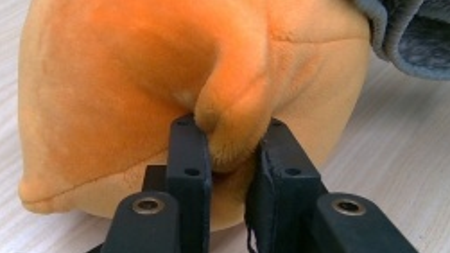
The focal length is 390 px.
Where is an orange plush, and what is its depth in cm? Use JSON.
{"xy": [190, 20], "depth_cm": 11.0}
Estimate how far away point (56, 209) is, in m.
0.138
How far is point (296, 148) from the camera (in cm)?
8.8
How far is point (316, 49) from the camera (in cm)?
10.8
